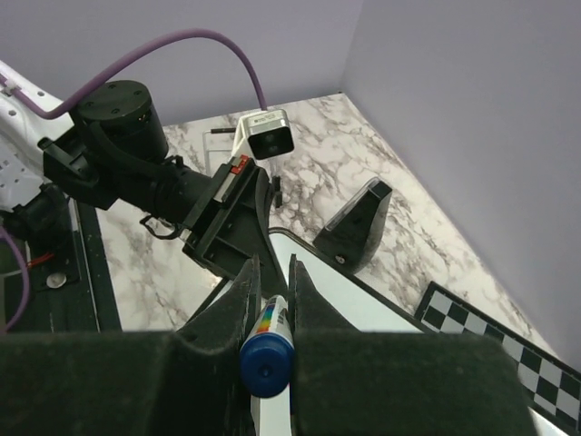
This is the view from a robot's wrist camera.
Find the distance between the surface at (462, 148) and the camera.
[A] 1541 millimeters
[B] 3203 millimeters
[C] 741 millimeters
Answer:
[C]
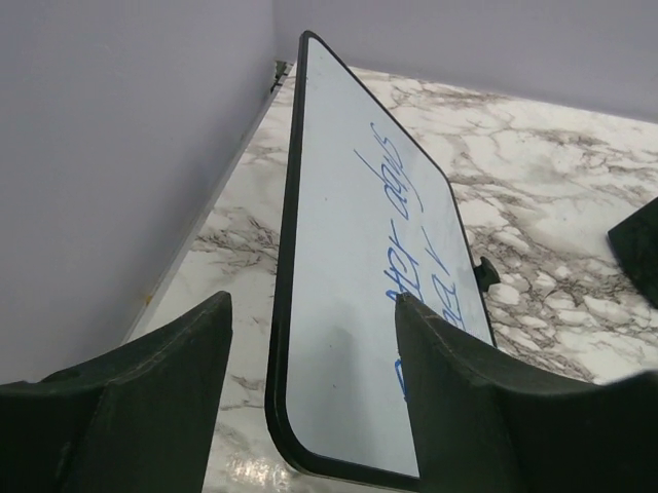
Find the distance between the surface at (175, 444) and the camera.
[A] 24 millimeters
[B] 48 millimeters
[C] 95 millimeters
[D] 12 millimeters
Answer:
[C]
